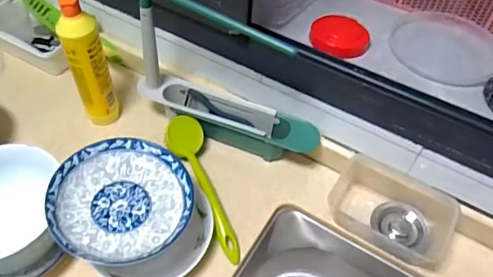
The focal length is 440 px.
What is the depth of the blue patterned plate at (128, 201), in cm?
58.1
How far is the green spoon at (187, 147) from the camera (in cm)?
68.0
